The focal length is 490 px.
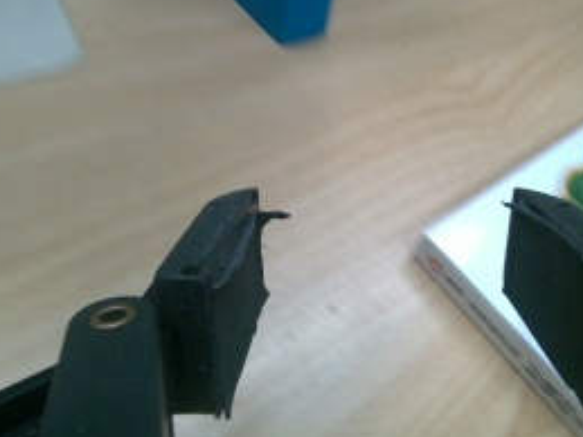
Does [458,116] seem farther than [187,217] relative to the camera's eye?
Yes

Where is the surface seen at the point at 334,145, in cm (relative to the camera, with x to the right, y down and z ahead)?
(1.8, -3.1, 20.3)

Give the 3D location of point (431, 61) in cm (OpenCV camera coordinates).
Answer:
(7.1, -8.0, 24.0)

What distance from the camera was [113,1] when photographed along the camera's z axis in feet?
0.775

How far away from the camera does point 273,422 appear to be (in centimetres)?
14.4

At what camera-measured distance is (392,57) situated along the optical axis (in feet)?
0.783

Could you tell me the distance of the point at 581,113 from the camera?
9.21 inches

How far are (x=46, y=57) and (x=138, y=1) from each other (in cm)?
5.5

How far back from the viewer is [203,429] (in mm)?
142

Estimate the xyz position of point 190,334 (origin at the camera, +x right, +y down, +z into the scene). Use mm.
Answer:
(-14, 16, 71)

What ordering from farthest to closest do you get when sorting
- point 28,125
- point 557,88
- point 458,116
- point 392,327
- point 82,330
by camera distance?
1. point 557,88
2. point 458,116
3. point 28,125
4. point 392,327
5. point 82,330

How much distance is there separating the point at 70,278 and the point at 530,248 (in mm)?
138

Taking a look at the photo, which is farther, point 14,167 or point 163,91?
point 163,91

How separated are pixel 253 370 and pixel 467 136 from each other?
5.48 inches

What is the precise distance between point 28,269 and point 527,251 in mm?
148

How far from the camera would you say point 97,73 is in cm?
21.0

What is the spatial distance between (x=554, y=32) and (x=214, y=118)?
20.9cm

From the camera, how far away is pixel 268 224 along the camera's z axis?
179mm

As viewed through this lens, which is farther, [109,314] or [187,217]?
[187,217]

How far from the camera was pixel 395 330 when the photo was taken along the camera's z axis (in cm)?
16.3

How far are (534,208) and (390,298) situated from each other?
0.306 ft

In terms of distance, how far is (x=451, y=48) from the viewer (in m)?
0.249

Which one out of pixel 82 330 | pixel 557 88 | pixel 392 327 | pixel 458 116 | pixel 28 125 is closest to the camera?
pixel 82 330
